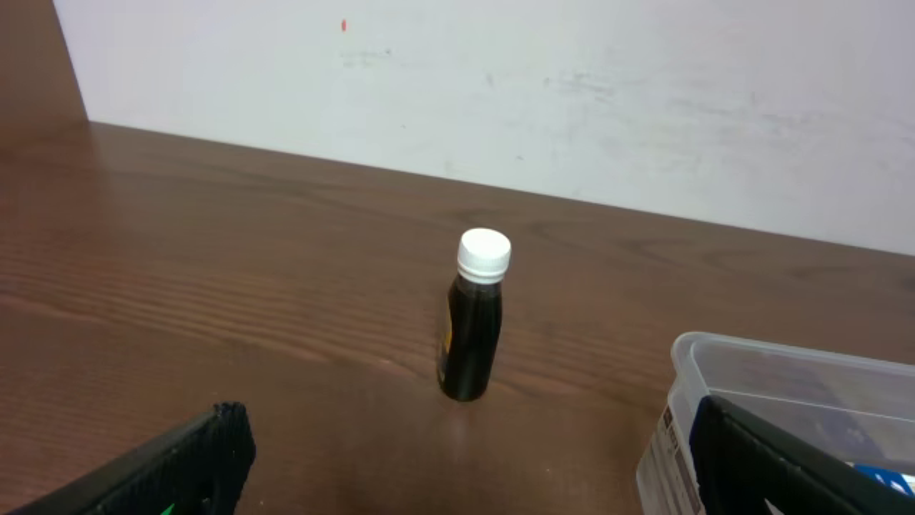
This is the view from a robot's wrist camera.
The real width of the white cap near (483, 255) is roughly 29 millimeters.
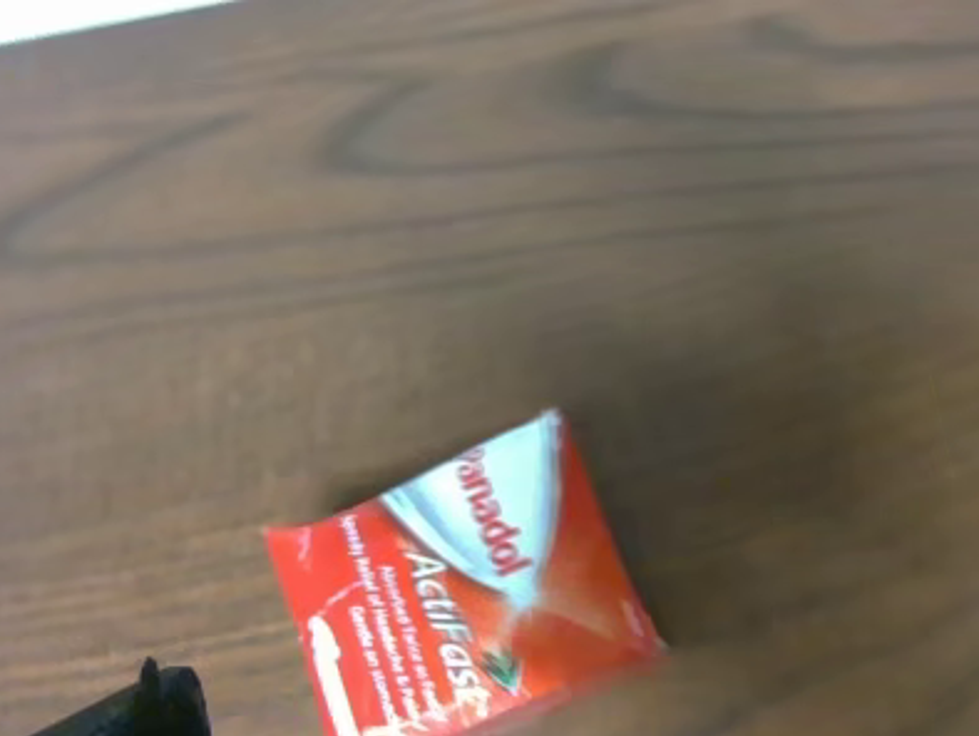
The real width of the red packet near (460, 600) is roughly 81 millimeters.
